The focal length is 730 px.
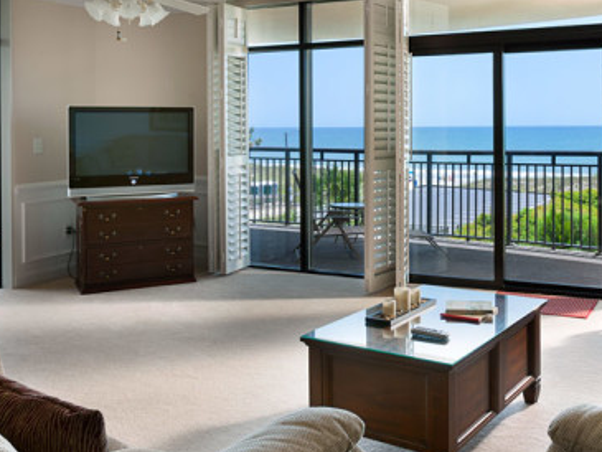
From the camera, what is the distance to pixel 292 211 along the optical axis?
22.4ft

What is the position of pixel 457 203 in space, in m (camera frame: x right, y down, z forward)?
(1.38, -0.20, 6.36)

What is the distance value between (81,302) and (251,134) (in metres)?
2.18

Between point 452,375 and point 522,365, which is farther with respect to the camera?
point 522,365

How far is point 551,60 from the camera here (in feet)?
17.2

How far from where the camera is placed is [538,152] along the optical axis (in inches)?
224

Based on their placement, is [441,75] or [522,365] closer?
[522,365]

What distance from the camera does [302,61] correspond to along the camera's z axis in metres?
6.23

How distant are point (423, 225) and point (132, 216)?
2491 mm

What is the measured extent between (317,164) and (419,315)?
11.5ft

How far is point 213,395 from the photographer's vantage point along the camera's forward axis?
11.4ft

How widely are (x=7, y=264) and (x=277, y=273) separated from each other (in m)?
2.15

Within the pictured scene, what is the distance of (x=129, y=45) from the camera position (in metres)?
6.48

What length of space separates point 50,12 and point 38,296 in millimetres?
2300

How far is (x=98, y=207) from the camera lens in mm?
5706

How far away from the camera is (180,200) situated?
19.8 feet

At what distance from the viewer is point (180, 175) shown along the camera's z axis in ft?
20.6

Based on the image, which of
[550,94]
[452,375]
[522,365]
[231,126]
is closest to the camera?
[452,375]

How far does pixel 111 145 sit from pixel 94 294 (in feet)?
3.97

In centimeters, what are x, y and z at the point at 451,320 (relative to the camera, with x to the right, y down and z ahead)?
(64, 40, 310)

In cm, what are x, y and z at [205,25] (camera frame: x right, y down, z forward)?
(-86, -182, 654)

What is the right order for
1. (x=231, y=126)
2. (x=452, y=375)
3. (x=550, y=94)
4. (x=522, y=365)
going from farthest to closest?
(x=231, y=126), (x=550, y=94), (x=522, y=365), (x=452, y=375)
